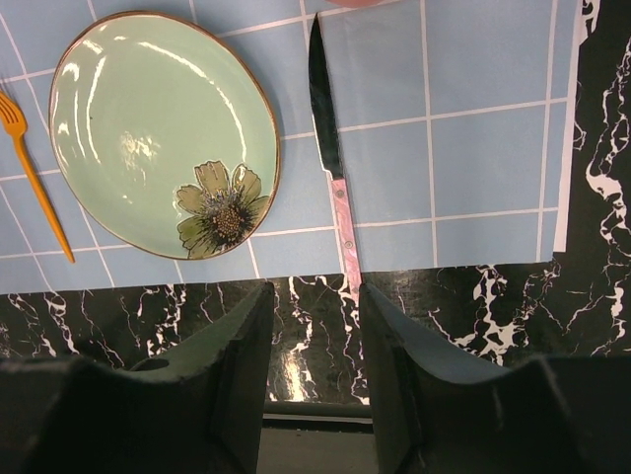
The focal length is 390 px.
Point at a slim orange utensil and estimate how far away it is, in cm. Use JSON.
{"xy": [14, 120], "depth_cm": 34.4}
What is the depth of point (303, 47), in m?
0.284
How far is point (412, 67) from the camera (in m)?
0.278
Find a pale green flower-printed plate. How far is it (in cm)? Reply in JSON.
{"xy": [165, 133], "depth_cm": 32.2}
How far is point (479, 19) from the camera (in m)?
0.260
